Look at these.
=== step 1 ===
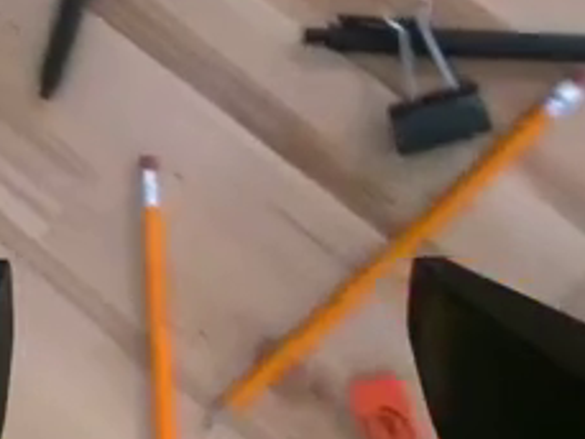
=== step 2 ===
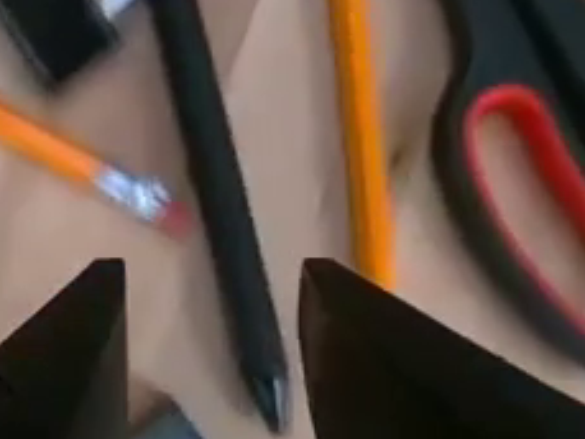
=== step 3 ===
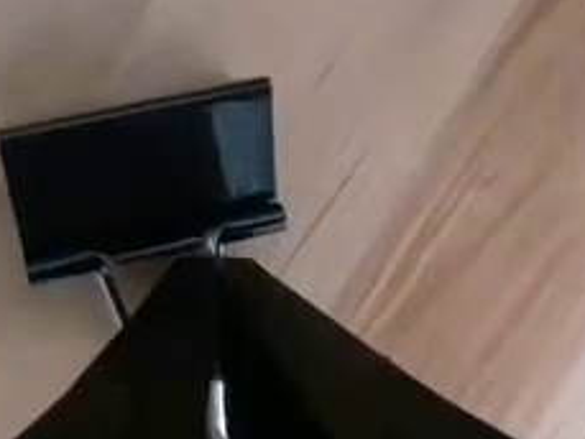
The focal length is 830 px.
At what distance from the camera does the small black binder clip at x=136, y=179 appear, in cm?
9.7
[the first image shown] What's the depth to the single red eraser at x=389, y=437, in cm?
32.2
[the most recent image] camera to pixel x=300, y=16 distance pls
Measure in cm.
10.3
